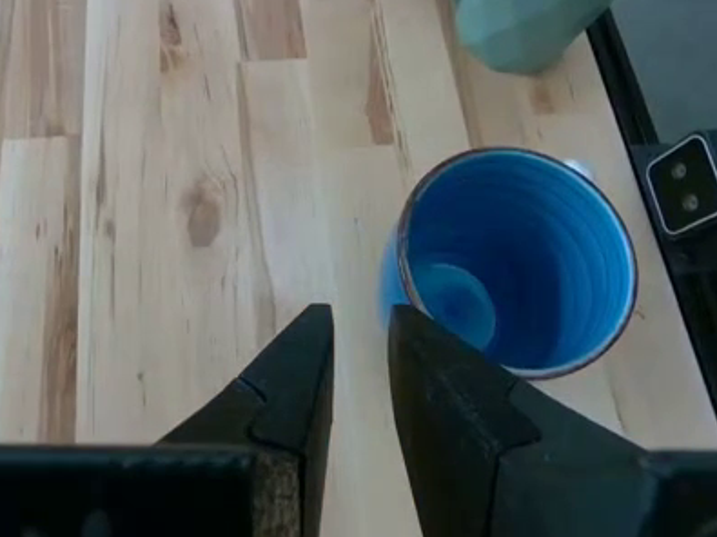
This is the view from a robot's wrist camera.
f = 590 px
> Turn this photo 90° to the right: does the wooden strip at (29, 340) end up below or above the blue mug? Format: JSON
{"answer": "above"}
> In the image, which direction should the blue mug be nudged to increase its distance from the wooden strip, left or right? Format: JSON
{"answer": "right"}
